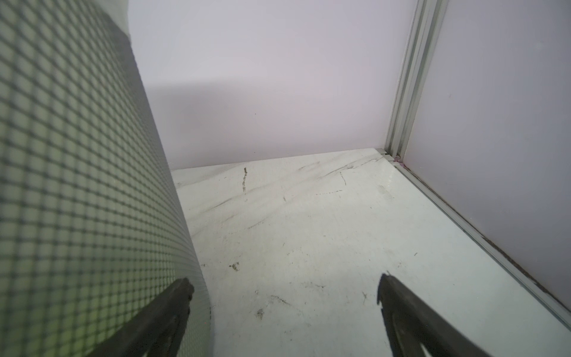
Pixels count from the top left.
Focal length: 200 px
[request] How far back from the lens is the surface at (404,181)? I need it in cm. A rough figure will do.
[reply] 33
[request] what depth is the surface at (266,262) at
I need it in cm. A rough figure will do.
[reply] 23
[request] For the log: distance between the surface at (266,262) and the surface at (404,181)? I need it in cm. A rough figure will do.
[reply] 26
